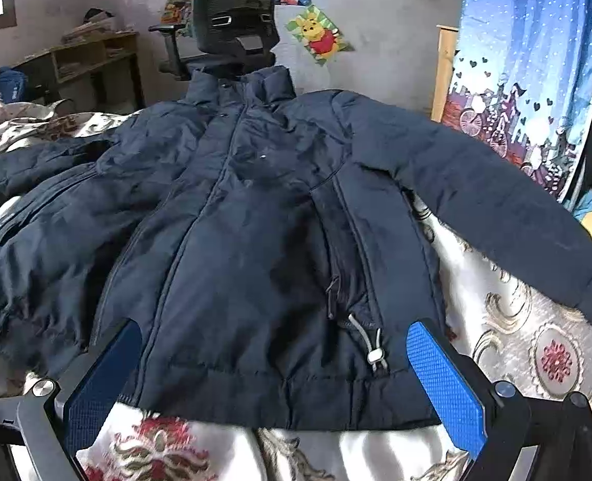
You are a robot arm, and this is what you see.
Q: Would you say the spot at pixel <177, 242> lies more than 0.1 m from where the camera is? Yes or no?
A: Yes
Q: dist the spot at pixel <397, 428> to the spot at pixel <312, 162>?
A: Approx. 0.343 m
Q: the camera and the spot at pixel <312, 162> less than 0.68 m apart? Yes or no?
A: Yes
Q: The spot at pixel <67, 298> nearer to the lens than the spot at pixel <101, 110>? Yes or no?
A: Yes
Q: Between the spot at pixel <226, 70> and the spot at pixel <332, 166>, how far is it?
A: Approx. 1.031 m
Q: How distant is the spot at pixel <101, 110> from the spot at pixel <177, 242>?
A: Approx. 1.787 m
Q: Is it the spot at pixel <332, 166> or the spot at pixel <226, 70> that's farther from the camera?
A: The spot at pixel <226, 70>
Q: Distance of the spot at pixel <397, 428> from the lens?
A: Approx. 0.181 m
